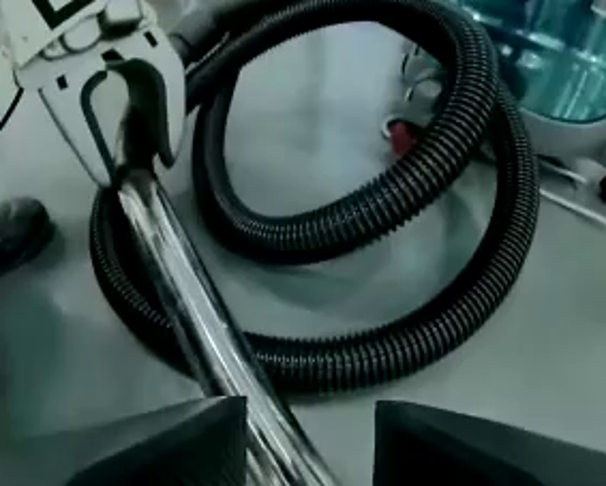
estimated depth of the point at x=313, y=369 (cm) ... 21.2
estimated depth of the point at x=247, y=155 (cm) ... 41.3
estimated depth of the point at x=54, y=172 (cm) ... 39.9
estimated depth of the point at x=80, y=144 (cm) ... 22.0
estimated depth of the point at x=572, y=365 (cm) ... 22.5
